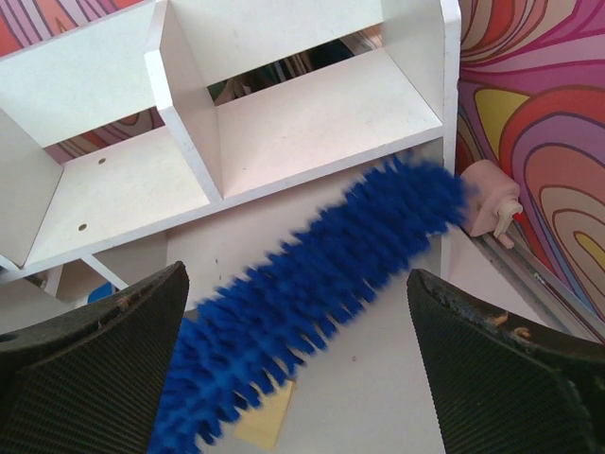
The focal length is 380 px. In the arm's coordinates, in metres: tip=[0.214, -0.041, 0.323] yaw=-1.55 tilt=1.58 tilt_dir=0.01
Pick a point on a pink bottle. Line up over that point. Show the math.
Pink bottle: at (494, 205)
Where the gripper would land: (385, 441)
Error right in the picture: about 0.175 m
Error up in the picture: about 0.241 m
Picture right, in the arm's axes = (cos(yaw), sin(yaw)) = (cos(-1.55), sin(-1.55)) = (0.021, -1.000)
Picture up, in the arm's axes = (-sin(yaw), cos(yaw)) = (1.000, 0.021)
Move = error right * picture right + error up * picture up = 0.175 * (0.021, -1.000) + 0.241 * (1.000, 0.021) = (0.245, -0.170) m
New position = tip + move = (0.214, -0.041) + (0.245, -0.170) = (0.459, -0.211) m
Length of the move = sqrt(0.245^2 + (-0.170)^2) = 0.298 m
Lined up already (within 0.02 m)? 0.298 >= 0.02, so no
